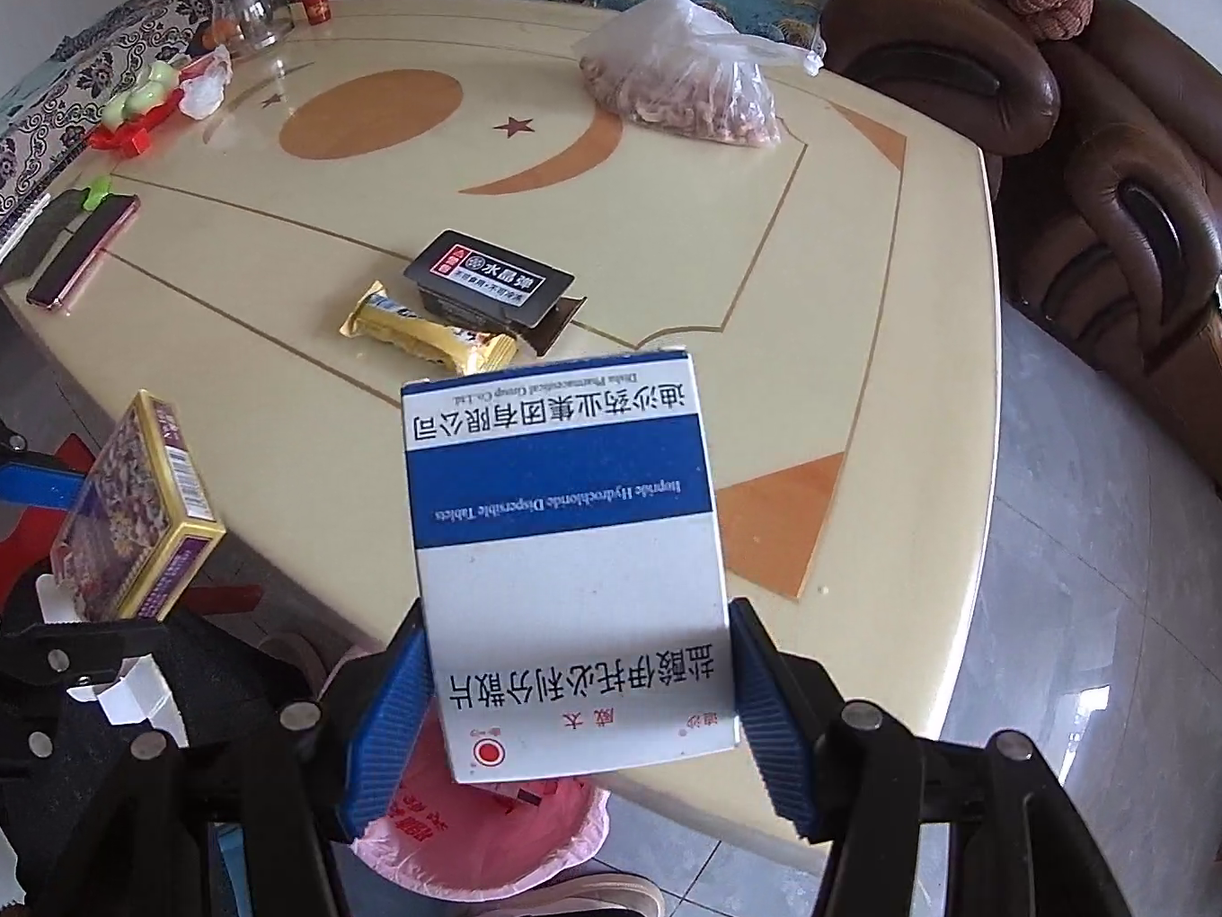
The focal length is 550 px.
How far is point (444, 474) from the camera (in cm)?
10.2
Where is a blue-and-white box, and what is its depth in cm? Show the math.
Pixel: (560, 485)
Endpoints: (420, 587), (720, 548)
Size in the image = sqrt((720 - 420)^2 + (587 - 548)^2) = 303 px
Physical size: about 5.7 cm
Depth = focal length * physical size / size in the image = 550 * 5.7 / 303 = 10.3 cm
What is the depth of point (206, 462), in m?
0.293
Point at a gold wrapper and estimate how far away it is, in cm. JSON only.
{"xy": [464, 351], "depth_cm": 29.3}
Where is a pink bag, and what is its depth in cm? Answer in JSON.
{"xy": [455, 842], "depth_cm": 43.7}
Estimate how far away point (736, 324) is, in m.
0.336
